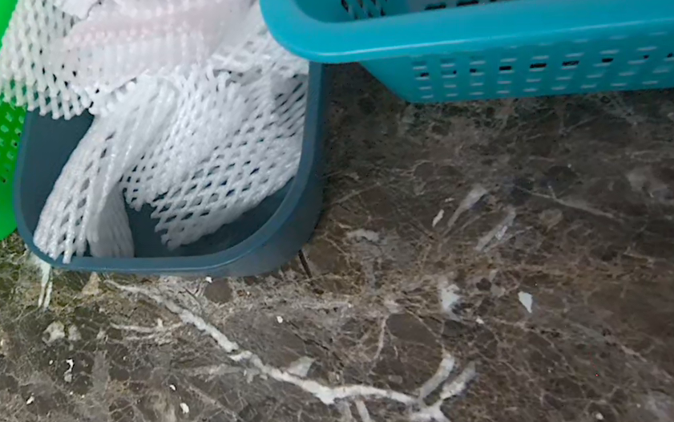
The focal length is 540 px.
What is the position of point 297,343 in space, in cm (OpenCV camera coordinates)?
(-2.2, 6.2, 27.0)

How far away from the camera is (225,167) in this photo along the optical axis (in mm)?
253

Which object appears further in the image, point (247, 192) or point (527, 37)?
point (247, 192)

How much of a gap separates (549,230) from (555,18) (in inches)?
4.35

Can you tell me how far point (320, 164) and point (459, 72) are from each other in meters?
0.065

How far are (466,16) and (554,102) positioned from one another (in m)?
0.115

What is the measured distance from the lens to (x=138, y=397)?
277 millimetres

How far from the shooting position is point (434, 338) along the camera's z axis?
0.261m

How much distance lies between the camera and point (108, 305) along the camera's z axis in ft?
0.972

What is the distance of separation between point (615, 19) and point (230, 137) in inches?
5.61

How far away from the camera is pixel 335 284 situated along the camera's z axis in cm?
27.5

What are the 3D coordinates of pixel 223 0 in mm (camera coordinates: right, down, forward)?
(-49, -82, 223)

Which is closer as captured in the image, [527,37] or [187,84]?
[527,37]

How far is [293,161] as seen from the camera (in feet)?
0.877

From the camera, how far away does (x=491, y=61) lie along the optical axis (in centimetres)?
23.0

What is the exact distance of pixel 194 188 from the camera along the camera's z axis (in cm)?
26.2

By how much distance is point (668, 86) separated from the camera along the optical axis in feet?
0.877

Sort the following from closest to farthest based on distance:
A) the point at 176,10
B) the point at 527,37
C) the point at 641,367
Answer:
the point at 527,37, the point at 176,10, the point at 641,367

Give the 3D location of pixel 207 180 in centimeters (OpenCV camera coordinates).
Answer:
(-6.5, -1.4, 25.7)

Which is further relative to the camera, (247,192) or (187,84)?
(247,192)

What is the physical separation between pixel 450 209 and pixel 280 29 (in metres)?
0.123

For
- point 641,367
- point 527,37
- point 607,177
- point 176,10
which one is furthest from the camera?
point 607,177

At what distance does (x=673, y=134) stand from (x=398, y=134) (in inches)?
4.36
